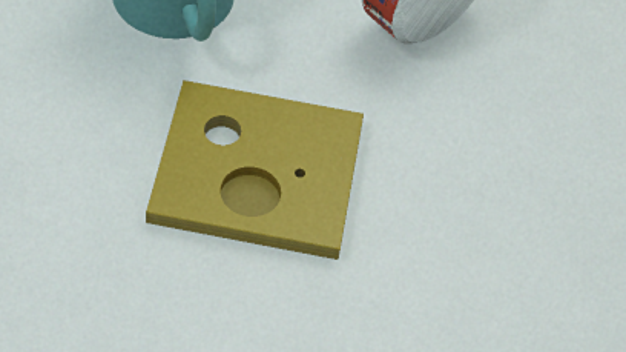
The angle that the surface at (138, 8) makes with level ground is 90°.
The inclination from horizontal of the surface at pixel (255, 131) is 0°.
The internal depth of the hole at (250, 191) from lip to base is 0.8 centimetres.
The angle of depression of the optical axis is 53°.
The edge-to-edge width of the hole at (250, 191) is 3.3 centimetres.
